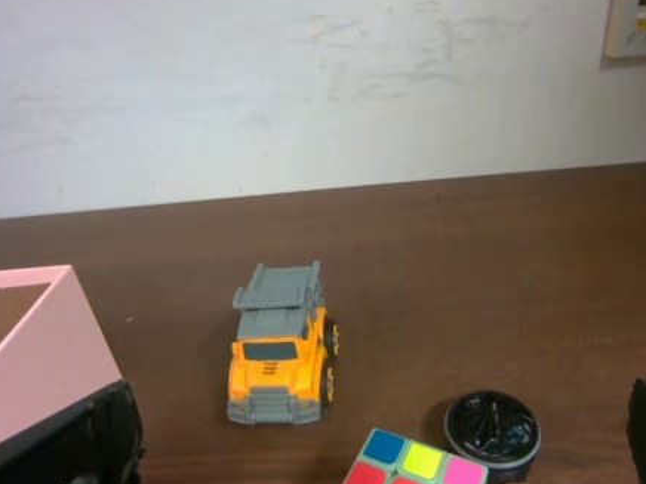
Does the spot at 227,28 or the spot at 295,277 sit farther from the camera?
The spot at 227,28
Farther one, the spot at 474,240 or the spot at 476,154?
The spot at 476,154
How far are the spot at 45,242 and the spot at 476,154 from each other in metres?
Roughly 0.528 metres
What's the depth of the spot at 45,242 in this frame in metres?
Roughly 0.582 metres
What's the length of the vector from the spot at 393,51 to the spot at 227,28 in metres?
Roughly 0.188 metres
